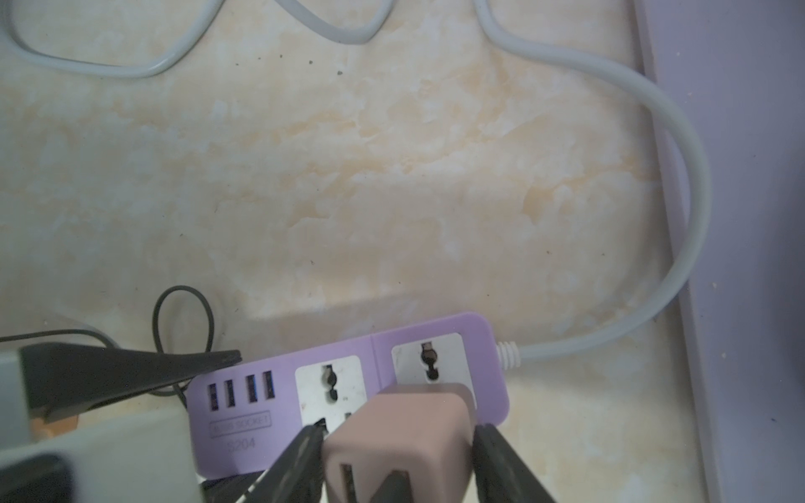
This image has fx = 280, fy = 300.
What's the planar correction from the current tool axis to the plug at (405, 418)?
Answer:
Move the gripper 0.1 cm to the right and 1.0 cm up.
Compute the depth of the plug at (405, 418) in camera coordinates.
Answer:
8.5 cm.
